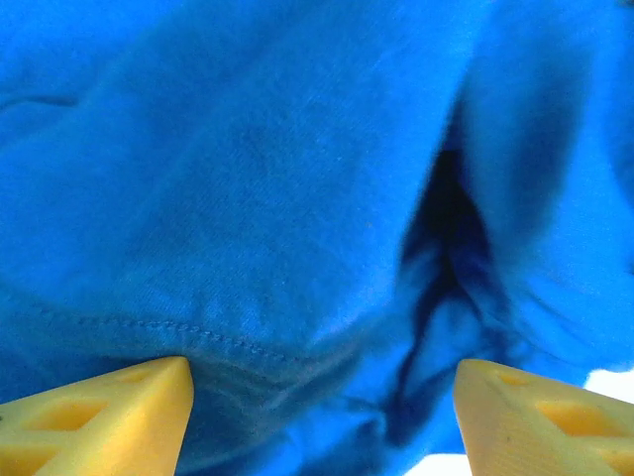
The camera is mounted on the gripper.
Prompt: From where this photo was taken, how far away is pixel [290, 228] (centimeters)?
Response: 8.3 cm.

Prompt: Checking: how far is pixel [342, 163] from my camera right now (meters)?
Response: Approximately 0.083 m.

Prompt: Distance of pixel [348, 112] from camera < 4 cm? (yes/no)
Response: no

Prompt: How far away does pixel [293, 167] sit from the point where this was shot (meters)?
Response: 0.084 m from the camera.

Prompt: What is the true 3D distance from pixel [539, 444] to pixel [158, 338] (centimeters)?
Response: Looks like 7.3 cm.

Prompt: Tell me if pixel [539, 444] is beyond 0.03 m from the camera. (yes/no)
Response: yes

